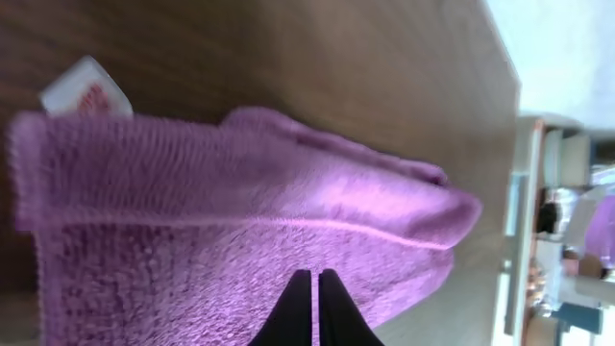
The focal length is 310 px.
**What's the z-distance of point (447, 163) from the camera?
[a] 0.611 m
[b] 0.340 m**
b

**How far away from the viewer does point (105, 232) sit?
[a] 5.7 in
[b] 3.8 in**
b

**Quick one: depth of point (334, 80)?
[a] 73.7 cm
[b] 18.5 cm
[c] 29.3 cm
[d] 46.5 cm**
b

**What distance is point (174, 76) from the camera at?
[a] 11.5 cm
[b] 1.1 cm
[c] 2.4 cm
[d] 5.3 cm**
a

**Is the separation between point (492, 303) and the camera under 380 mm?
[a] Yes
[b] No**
b

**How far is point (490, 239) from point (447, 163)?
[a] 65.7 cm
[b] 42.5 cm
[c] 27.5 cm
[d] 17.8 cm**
c

